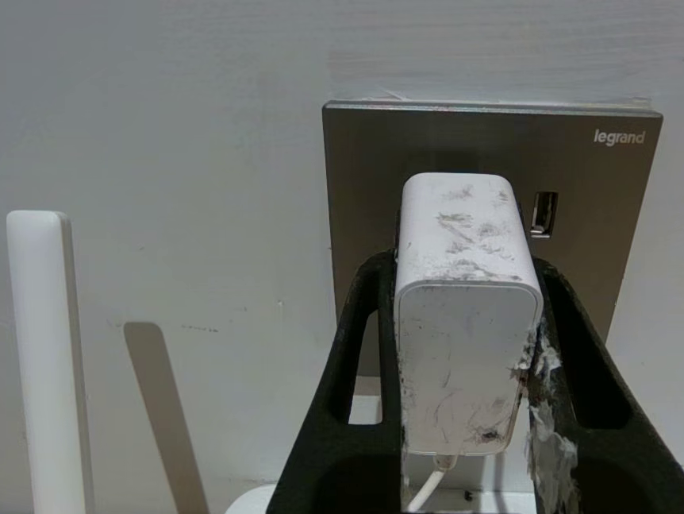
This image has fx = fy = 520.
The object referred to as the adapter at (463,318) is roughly 0.068 m long.
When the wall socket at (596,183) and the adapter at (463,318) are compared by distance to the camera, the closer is the adapter.
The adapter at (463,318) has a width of 0.028 m.
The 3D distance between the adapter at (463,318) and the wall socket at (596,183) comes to 0.072 m.
